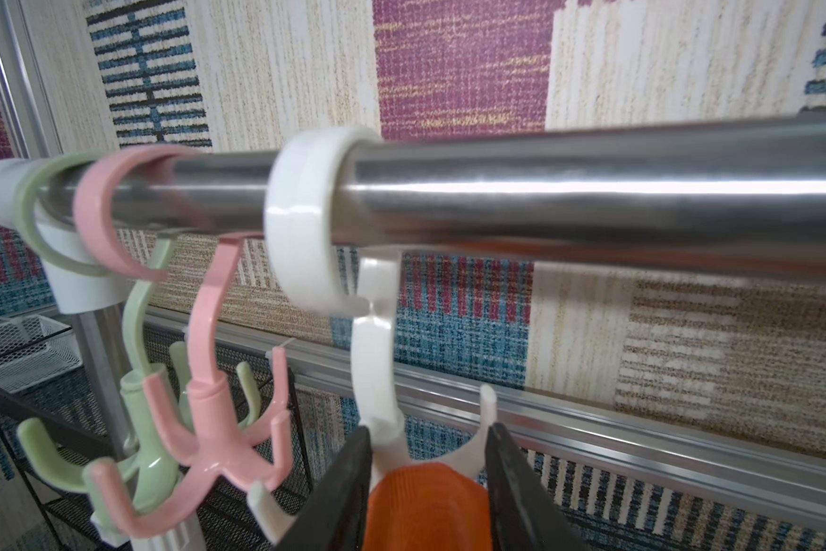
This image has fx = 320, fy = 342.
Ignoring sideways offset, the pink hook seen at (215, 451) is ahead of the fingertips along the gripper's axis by 1.5 cm.
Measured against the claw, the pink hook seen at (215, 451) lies left.
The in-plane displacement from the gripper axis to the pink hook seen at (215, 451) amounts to 8.2 cm to the left and 2.5 cm down.
